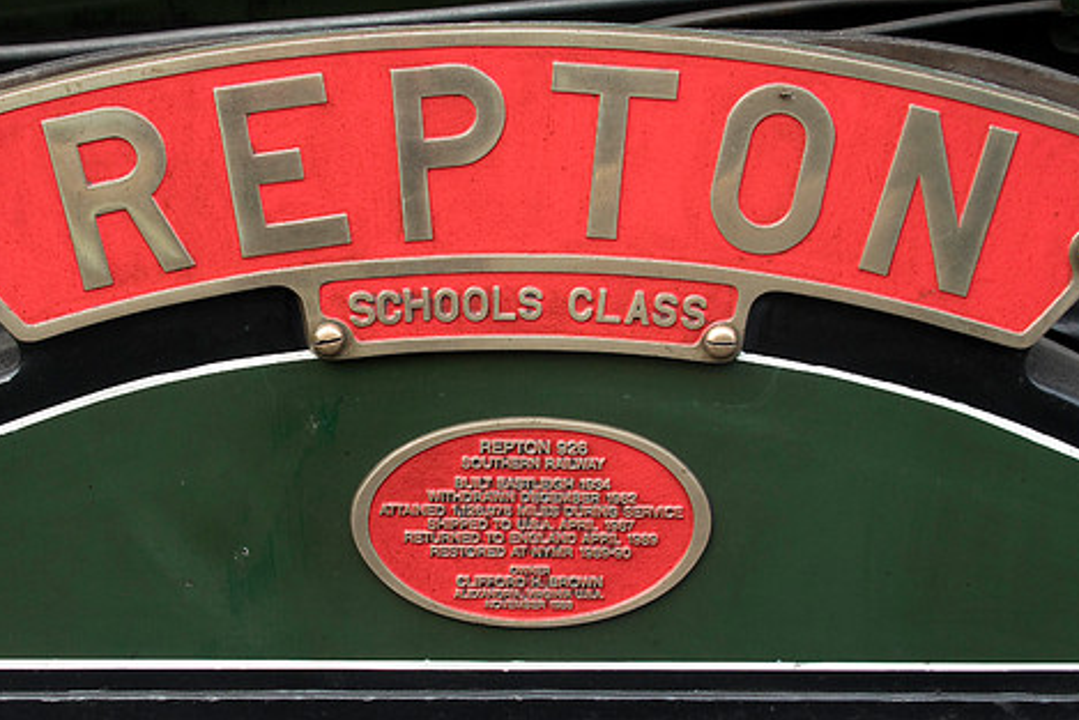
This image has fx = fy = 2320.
Operator: real length of the brass plaque rim at (x=507, y=426), in m? Round it. Format: JSON
Robot: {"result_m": 0.3}
Operator: please estimate depth for the locomotive nameplate at (x=521, y=185)
Give it in m. Round it. Format: JSON
Robot: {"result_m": 1.6}
